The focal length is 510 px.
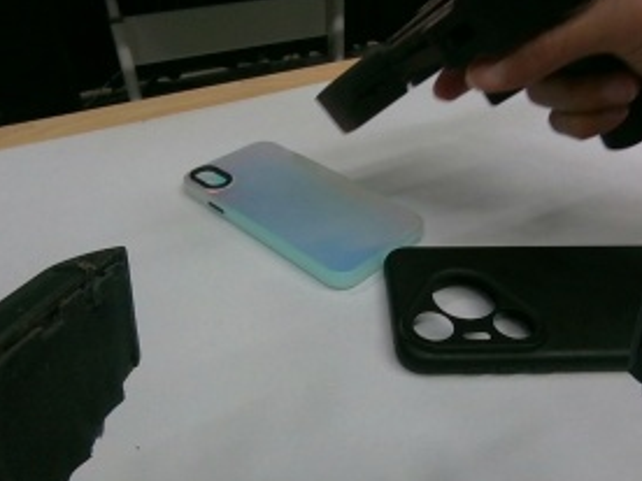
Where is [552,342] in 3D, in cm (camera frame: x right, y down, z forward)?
(9.8, 4.3, 20.9)

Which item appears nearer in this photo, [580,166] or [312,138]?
[580,166]

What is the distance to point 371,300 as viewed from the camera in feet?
0.810

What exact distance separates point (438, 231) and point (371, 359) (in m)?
0.103

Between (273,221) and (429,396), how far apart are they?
0.429 ft

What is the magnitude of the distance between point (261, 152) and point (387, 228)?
115 mm

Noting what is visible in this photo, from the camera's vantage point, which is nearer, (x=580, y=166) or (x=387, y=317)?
(x=387, y=317)

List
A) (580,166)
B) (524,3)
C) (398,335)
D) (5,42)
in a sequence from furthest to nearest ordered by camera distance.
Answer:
(5,42), (580,166), (398,335), (524,3)

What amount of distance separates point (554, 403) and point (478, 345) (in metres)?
0.037

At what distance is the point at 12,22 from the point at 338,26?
1.033 metres

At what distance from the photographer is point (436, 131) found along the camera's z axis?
39.6 centimetres

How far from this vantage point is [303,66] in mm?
2294

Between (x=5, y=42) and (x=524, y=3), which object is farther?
(x=5, y=42)

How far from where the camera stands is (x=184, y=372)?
21.4 cm

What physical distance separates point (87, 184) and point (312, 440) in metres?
0.242

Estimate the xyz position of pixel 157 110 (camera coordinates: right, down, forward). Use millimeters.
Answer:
(-154, -122, 482)

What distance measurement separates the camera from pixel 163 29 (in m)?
1.646

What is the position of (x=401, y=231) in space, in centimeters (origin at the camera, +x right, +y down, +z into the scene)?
(4.5, -0.5, 28.3)

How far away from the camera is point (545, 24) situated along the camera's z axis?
19.4 centimetres

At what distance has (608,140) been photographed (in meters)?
0.239

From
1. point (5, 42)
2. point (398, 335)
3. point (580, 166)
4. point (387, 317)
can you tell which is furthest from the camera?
point (5, 42)

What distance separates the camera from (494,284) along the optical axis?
23.7 centimetres

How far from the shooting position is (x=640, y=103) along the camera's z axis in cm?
22.4
